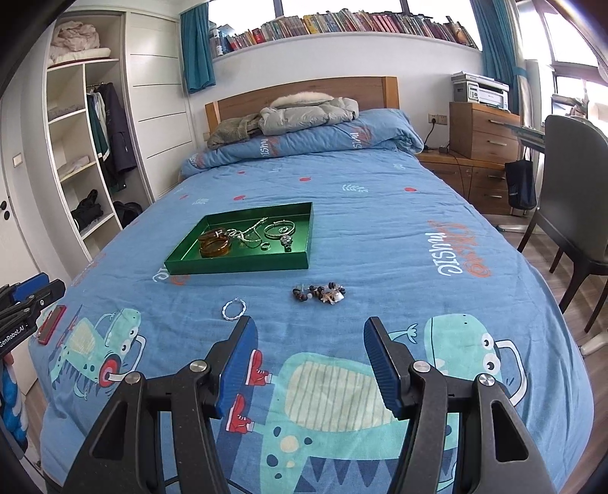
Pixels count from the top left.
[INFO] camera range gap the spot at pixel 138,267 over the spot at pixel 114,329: 164 mm
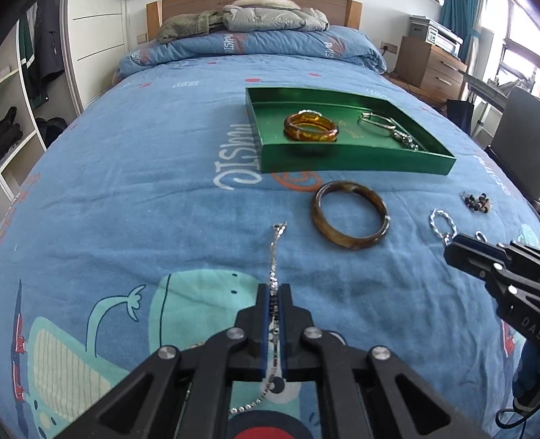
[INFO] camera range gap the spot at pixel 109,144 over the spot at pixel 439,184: 53 mm
